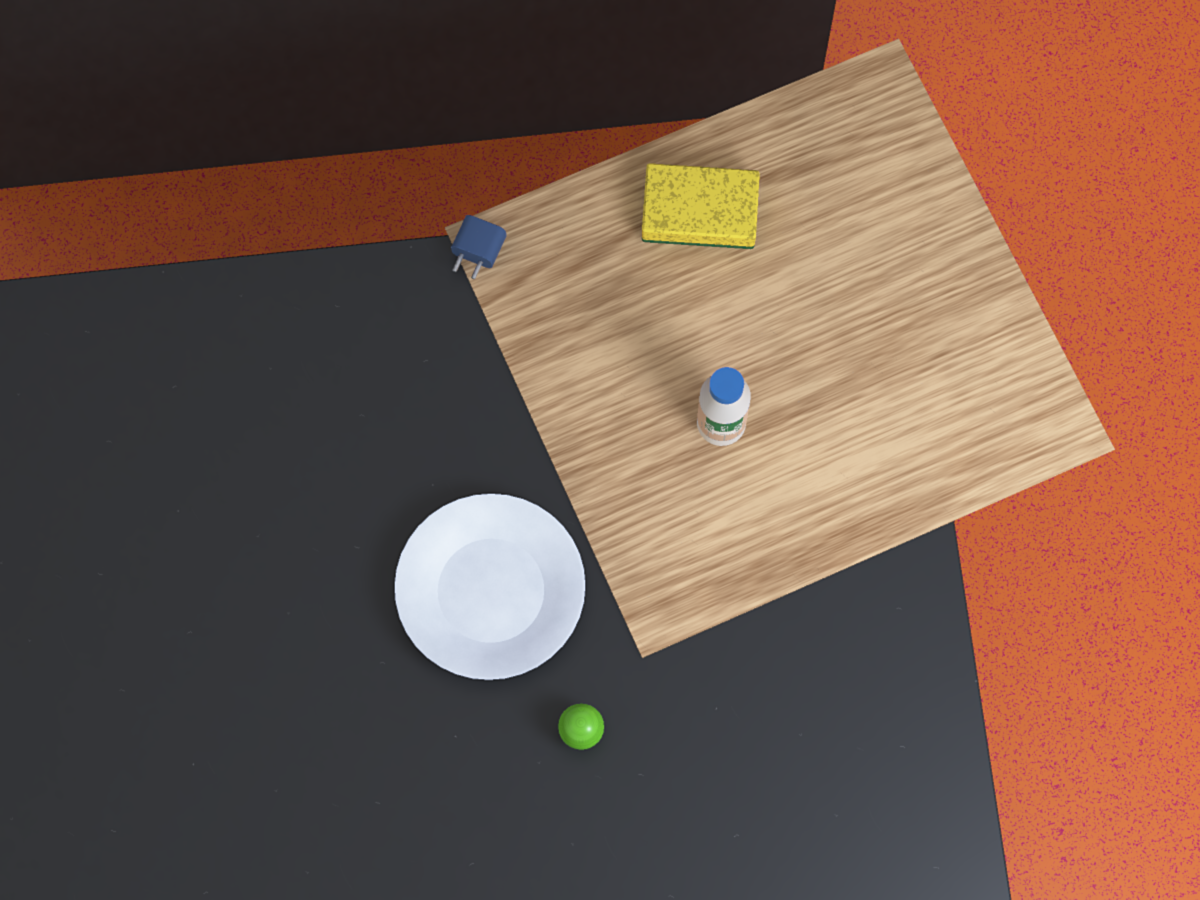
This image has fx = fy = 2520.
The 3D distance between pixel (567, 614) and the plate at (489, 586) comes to 0.08m.
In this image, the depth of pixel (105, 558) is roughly 2.27m.
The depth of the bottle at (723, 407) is 2.20m.
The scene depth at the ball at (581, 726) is 2.18m.
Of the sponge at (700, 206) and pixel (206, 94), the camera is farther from pixel (206, 94).
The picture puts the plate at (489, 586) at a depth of 2.25m.
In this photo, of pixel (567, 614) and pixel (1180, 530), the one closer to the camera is pixel (567, 614).
